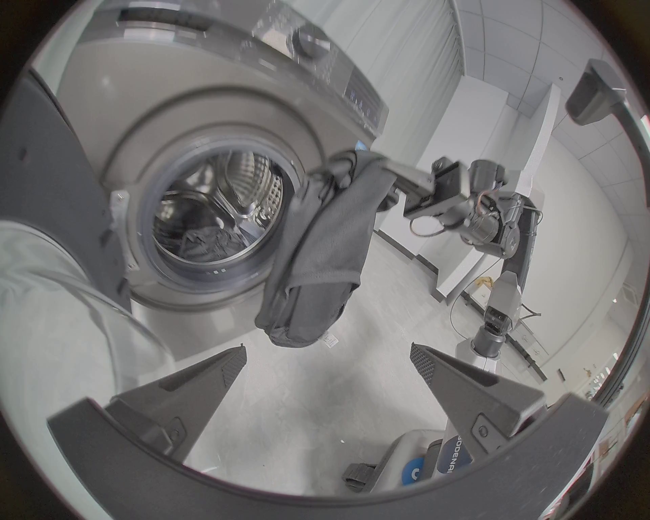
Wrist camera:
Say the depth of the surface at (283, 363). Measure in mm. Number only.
577
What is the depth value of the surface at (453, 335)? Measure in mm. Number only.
1258
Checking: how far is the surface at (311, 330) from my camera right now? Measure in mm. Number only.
242
